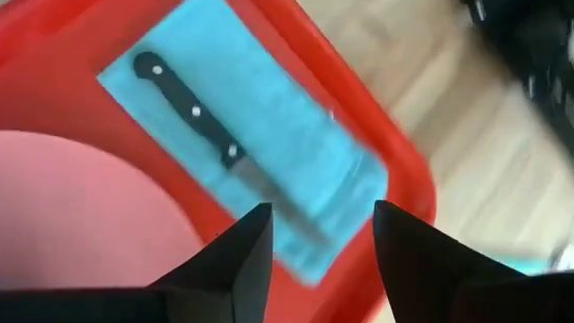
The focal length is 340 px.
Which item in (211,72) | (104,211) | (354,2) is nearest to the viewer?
(104,211)

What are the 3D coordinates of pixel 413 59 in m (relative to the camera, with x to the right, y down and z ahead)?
(0.130, -0.105, 0.340)

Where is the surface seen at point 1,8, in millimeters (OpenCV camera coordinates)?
(-176, -94, 206)

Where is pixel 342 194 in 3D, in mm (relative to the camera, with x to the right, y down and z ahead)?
(48, 29, 293)

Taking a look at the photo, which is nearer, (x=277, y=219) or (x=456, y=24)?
(x=277, y=219)

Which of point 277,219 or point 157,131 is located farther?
point 277,219

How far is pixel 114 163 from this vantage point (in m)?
0.23

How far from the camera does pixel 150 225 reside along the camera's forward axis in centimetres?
24.3

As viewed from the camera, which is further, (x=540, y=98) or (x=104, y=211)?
(x=540, y=98)

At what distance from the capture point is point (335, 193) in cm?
29.2

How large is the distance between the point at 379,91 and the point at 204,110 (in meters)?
0.17

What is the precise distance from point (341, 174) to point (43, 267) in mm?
229

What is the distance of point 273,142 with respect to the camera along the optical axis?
0.903 feet

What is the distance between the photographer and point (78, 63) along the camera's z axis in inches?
9.32

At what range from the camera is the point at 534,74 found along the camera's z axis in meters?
0.38

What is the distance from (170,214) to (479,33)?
37.5 cm

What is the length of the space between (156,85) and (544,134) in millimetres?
440

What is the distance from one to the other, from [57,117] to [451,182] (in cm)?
35.9

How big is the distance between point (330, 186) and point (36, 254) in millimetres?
220

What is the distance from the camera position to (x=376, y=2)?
0.33 meters

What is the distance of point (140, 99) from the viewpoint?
24.7cm

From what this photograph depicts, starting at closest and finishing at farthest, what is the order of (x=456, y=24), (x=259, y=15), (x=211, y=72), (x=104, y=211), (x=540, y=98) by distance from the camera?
(x=104, y=211) → (x=211, y=72) → (x=259, y=15) → (x=456, y=24) → (x=540, y=98)

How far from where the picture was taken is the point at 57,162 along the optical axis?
223 mm
